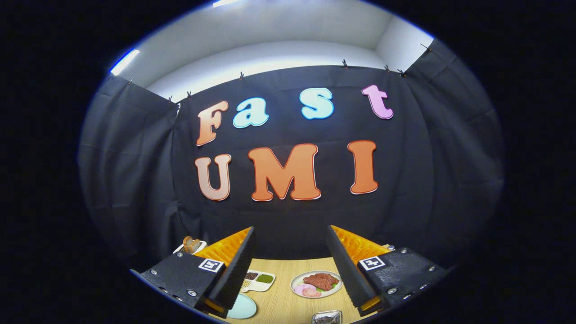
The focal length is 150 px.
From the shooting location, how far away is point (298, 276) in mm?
445

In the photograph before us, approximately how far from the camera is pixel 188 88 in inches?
38.11

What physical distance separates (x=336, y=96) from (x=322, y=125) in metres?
0.246

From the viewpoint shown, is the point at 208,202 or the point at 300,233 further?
the point at 208,202

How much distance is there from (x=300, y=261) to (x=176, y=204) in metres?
0.945

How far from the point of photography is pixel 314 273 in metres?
0.457

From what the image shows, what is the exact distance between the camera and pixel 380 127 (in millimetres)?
708

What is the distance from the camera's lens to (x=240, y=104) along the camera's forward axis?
2.699ft

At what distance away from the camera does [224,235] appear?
777 millimetres

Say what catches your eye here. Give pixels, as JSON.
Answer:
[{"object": "wooden table", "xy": [281, 288]}, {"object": "pale blue plate", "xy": [242, 307]}]

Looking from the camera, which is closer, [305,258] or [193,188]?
[305,258]

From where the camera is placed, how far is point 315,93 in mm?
769

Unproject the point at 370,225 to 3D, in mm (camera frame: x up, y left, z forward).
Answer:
(-363, -432, 674)

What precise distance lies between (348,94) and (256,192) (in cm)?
85.3

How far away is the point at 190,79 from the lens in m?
0.990

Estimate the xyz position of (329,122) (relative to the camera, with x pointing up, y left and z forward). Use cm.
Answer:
(28.2, -20.3, 74.1)

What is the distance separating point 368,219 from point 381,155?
402 millimetres
